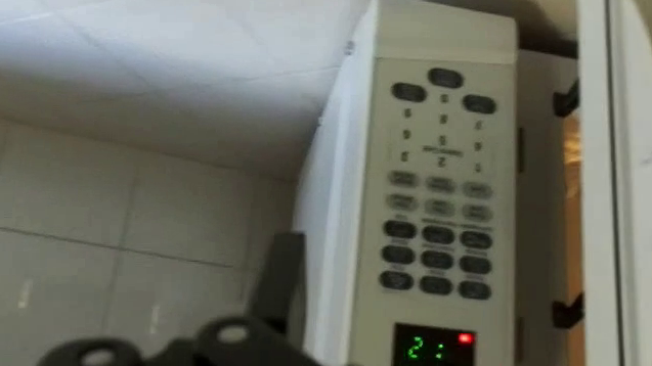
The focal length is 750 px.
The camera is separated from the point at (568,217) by 38 centimetres.
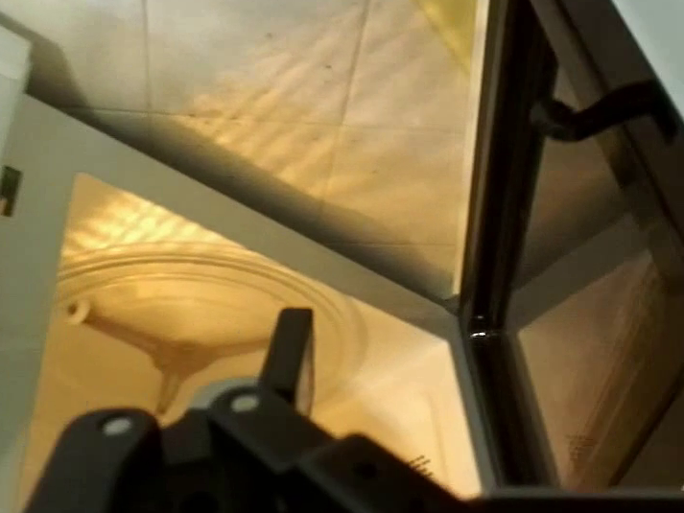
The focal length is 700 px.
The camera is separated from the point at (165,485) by 11 centimetres.
